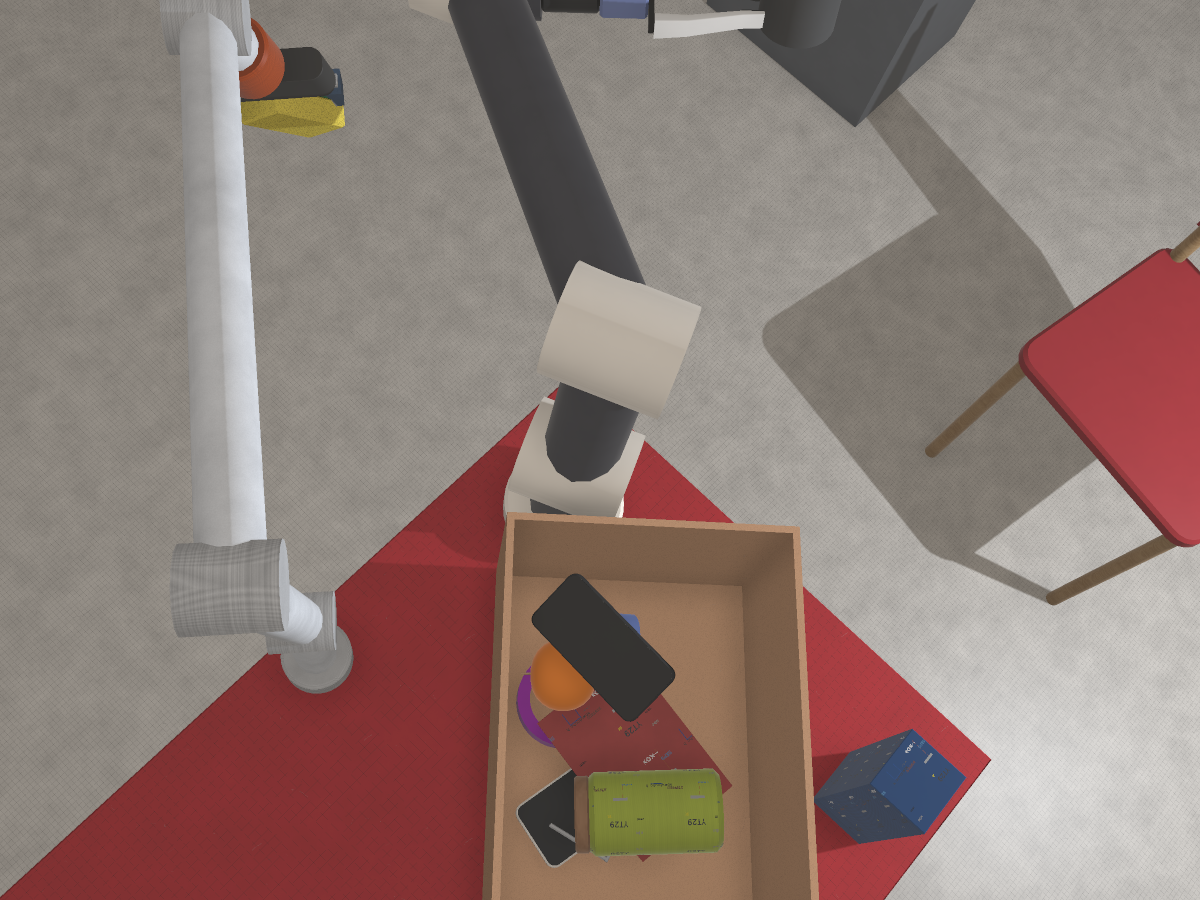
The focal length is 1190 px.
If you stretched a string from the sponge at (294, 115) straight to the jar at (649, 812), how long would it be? 79 cm
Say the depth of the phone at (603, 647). 121 cm
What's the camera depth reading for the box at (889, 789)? 117 cm
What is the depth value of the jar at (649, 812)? 119 cm
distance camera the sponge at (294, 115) 121 cm
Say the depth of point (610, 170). 263 cm
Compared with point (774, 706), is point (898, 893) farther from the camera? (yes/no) yes
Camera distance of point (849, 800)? 125 cm
